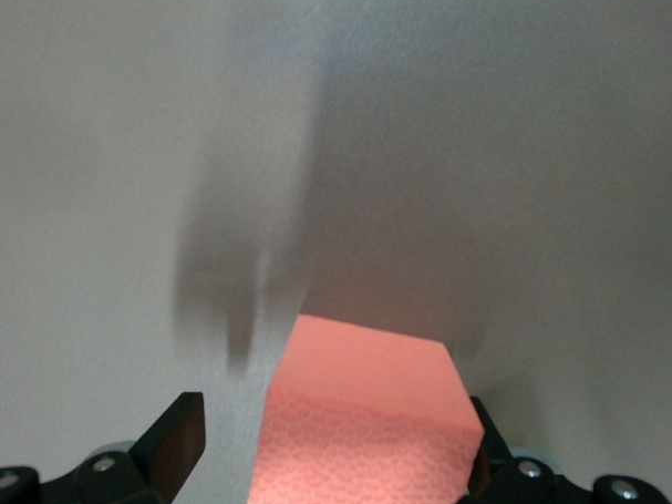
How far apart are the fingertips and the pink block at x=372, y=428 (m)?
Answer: 0.055 meters
